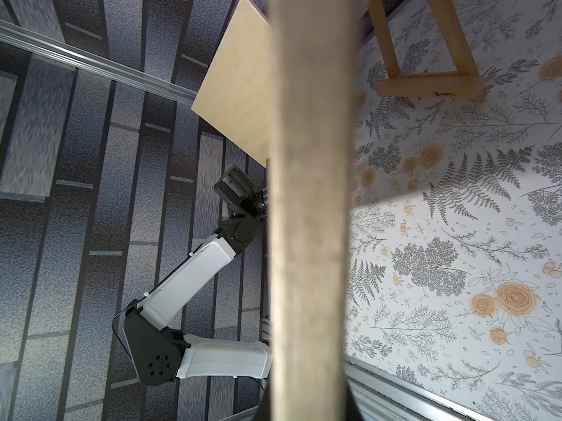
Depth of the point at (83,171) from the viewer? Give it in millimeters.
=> 698 millimeters.
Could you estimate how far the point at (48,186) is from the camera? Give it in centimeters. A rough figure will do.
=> 66 centimeters.
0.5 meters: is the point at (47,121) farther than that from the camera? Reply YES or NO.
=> YES.
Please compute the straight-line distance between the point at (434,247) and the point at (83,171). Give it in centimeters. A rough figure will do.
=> 87 centimeters.
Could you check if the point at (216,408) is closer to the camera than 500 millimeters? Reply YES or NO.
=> NO.
